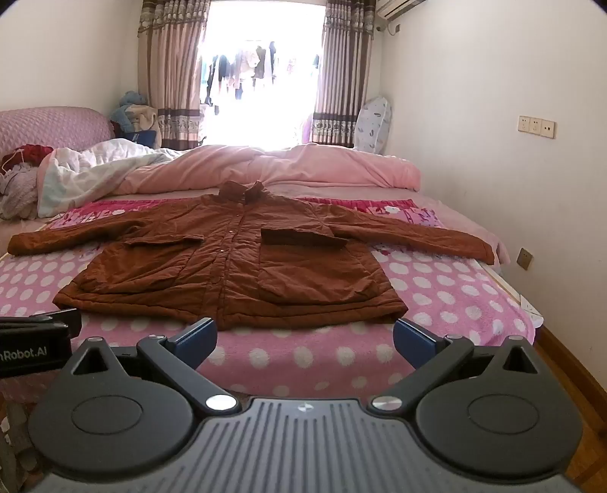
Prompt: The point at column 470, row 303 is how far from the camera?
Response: 43.7 cm

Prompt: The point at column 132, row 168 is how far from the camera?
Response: 99.4 cm

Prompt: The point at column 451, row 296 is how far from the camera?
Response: 45.8 cm

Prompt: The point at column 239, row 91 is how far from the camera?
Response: 296.3 cm

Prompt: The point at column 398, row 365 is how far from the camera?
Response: 35.0 cm

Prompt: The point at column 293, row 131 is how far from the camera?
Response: 313.7 cm

